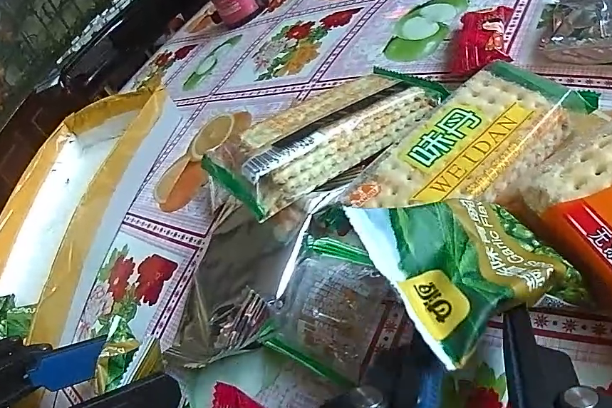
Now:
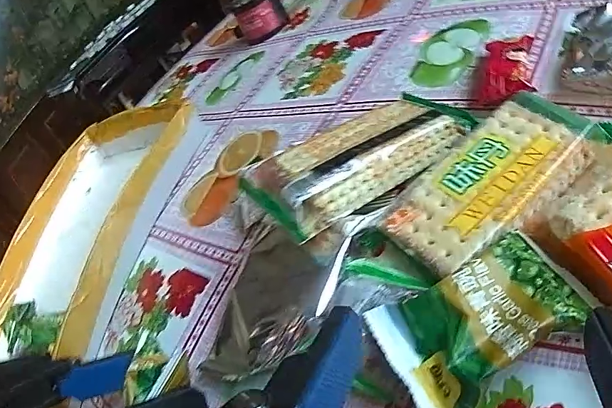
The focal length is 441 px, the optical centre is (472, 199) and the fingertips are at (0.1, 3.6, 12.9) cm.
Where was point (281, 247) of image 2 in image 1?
[243, 228]
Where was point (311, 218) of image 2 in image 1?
[271, 195]
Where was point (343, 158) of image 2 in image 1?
[305, 132]
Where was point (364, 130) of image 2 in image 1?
[330, 104]
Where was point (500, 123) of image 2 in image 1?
[472, 93]
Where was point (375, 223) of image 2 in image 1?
[338, 200]
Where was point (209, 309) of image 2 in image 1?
[176, 295]
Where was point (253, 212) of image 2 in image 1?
[219, 194]
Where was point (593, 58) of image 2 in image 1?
[572, 25]
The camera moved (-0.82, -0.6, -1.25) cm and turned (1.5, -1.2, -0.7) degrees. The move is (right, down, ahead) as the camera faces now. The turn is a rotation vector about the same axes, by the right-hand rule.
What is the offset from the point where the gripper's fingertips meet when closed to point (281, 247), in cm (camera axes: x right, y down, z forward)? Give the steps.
Match in image 1: (243, 228)
Lens distortion: too large to triangulate
Depth by eye ≈ 18.0 cm
Right of the camera ≈ -8.4 cm
Down from the camera ≈ 2.1 cm
Offset = (right, down, depth) − fingertips = (-8.4, 2.1, 18.0) − (0.1, 3.6, 12.9) = (-8.5, -1.5, 5.1) cm
Between the fingers? no
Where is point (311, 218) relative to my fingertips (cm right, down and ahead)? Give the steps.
Match in image 1: (271, 195)
Lens distortion: too large to triangulate
Depth by eye ≈ 16.6 cm
Right of the camera ≈ -6.4 cm
Down from the camera ≈ 0.8 cm
Offset = (right, down, depth) − fingertips = (-6.4, 0.8, 16.6) − (0.1, 3.6, 12.9) = (-6.5, -2.8, 3.7) cm
Between the fingers? no
